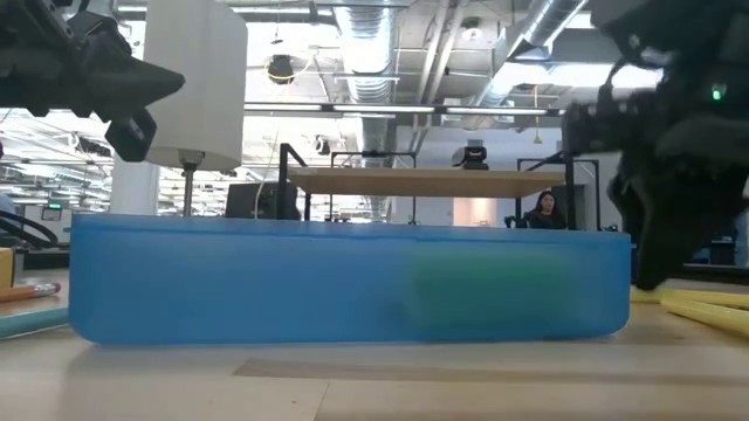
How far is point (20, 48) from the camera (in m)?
0.355
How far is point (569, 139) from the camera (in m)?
0.287
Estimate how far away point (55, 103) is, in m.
0.366
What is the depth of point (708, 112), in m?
0.197
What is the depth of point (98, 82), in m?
0.347
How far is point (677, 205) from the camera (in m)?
0.242
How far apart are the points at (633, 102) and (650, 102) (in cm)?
1.7
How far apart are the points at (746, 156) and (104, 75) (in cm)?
46.8
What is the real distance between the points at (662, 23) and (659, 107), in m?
0.053
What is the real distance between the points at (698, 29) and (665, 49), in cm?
2.0
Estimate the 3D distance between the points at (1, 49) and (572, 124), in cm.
50.3
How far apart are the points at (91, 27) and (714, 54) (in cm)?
53.0
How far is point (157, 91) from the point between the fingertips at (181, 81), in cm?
2.5
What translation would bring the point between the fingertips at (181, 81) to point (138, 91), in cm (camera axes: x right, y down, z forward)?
-4.0, 1.2, -0.4
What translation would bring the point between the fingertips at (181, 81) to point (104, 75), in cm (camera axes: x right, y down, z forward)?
-5.5, 0.5, -3.1
